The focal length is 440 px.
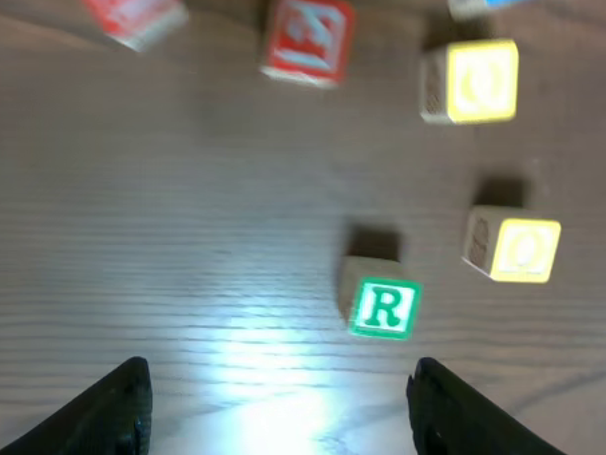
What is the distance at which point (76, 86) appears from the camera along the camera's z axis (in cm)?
18.8

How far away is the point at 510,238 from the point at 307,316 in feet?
0.349

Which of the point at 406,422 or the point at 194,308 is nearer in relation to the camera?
the point at 194,308

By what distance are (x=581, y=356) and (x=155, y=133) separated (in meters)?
0.273

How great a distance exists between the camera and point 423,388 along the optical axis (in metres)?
0.089

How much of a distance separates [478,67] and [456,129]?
4.1cm

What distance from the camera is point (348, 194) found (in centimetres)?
22.0

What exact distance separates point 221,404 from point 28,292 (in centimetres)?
11.7

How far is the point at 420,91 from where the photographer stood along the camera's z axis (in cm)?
21.1

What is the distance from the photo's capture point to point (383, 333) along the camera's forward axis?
0.208 m

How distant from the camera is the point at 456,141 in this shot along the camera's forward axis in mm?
221

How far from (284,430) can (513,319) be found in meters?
0.146

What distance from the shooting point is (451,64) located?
0.595 feet

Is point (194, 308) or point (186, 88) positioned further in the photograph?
point (194, 308)

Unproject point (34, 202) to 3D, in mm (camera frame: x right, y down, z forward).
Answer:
(-127, -12, 197)

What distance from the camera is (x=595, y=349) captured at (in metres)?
0.268

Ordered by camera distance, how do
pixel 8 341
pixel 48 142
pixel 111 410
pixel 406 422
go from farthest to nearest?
pixel 406 422
pixel 8 341
pixel 48 142
pixel 111 410

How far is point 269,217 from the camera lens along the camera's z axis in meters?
0.217

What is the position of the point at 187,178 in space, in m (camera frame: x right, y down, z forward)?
(-0.055, -0.023, 0.206)

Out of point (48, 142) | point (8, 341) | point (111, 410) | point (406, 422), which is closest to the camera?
point (111, 410)

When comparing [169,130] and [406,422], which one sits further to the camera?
[406,422]

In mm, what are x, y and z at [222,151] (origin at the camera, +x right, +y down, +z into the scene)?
(-38, -36, 205)

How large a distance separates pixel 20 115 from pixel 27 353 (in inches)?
4.73
